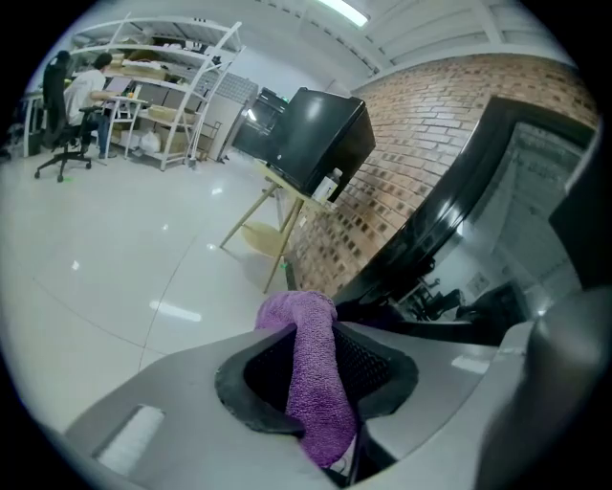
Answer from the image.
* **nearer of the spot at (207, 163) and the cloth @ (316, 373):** cloth @ (316, 373)
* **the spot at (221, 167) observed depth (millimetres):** 2459
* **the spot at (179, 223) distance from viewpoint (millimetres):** 941
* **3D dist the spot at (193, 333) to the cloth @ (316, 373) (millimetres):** 805
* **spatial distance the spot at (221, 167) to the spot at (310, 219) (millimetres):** 2538
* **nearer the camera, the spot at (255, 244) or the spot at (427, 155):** spot at (427, 155)
